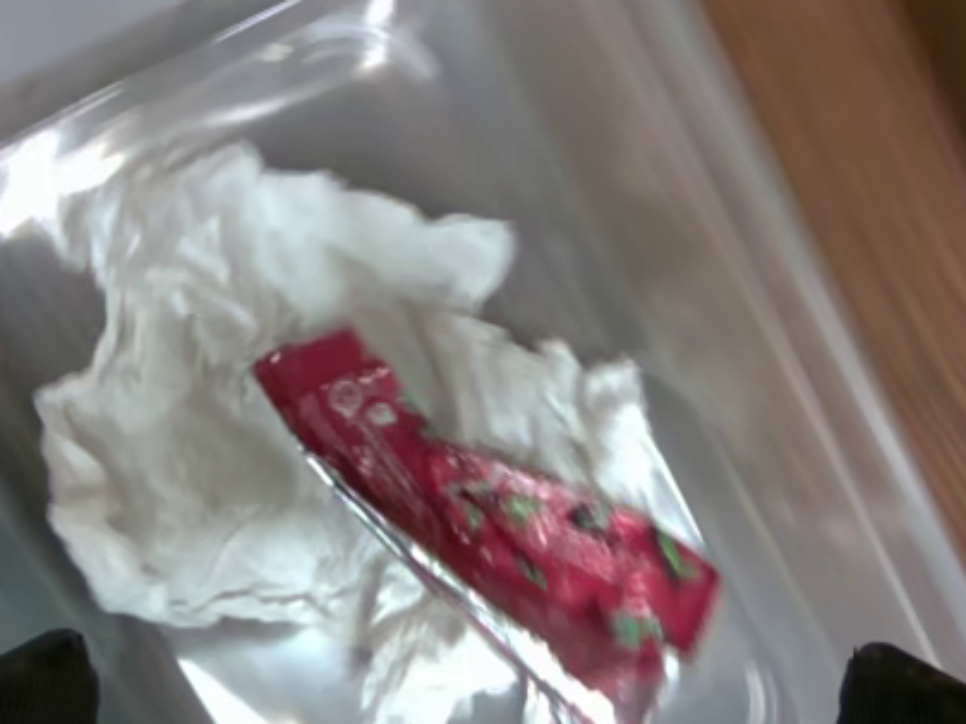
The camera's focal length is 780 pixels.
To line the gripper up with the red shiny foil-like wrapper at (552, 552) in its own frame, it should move 2.2 cm to the right and 5.6 cm down.
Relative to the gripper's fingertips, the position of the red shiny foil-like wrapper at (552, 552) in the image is higher.
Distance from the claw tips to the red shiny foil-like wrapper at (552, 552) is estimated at 11.6 cm.
